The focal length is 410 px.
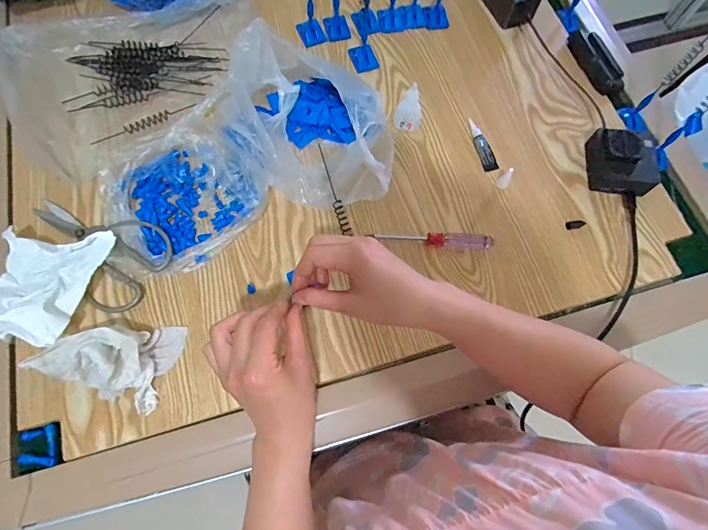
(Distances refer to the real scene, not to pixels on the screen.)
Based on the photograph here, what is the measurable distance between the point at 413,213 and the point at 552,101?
0.912 feet

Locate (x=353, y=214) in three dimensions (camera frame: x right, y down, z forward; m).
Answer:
(0.000, -0.063, 0.512)

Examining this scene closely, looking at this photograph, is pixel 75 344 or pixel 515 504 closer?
pixel 515 504

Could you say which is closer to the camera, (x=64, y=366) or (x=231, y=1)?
(x=64, y=366)

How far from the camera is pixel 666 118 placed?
2.041 feet

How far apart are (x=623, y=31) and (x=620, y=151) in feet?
6.318

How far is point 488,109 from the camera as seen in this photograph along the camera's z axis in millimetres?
575

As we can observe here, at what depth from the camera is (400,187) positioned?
531 mm

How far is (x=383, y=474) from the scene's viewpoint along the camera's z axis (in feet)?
1.522

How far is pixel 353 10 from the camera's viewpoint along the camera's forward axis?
646 mm

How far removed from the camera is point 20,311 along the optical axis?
40.6cm

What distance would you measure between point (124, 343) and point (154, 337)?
0.036 meters

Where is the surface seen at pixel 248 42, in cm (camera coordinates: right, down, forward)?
(-12.1, -25.6, 47.0)

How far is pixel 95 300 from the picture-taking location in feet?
1.531

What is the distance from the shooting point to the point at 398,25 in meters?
0.622

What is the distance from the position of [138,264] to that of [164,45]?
0.342 meters

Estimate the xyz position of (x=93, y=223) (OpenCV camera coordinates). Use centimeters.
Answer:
(-32.0, -5.1, 50.3)

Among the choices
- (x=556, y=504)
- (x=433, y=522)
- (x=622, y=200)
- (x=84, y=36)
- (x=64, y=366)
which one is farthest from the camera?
(x=84, y=36)

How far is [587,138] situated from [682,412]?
40.2cm

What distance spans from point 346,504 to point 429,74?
566 mm

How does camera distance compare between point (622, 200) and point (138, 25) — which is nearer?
point (622, 200)

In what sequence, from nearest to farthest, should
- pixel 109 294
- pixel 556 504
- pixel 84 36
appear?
pixel 556 504 < pixel 109 294 < pixel 84 36

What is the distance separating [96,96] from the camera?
0.566 m
